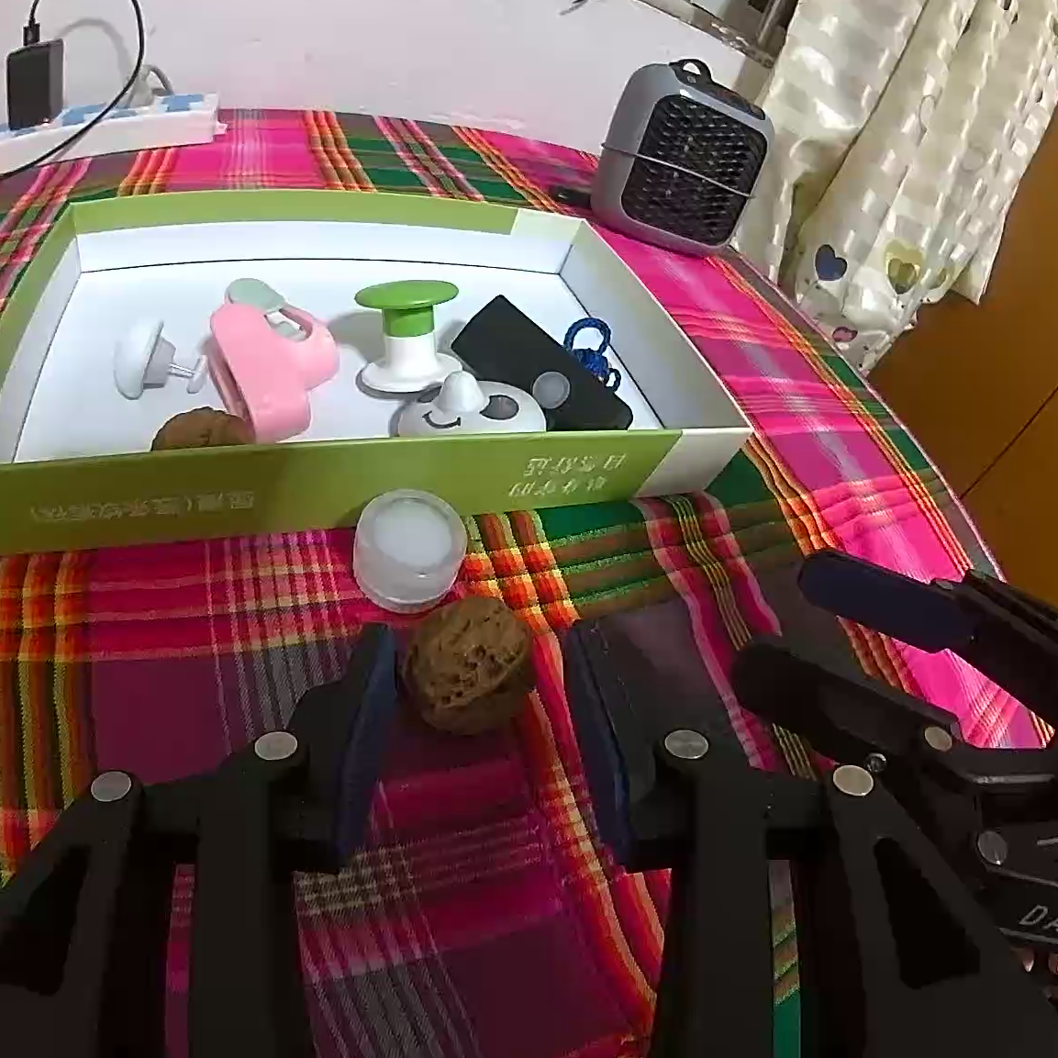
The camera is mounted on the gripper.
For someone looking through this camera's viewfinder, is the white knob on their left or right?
left
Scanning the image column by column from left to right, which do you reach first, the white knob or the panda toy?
the white knob
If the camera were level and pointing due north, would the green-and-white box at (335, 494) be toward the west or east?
west
